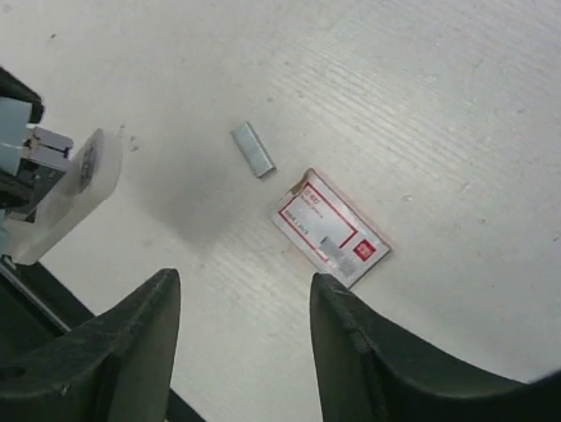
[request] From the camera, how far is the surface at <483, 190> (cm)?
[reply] It's roughly 28.8 centimetres from the lens.
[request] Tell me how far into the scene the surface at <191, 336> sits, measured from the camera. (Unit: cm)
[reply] The surface at <191, 336> sits about 33.2 centimetres away.
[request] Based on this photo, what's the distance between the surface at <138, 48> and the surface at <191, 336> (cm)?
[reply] Close to 20.3 centimetres.
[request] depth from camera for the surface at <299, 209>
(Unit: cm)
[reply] That's 30.4 centimetres.
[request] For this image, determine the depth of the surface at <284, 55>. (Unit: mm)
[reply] Depth: 322 millimetres.
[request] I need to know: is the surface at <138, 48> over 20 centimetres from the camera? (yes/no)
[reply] yes
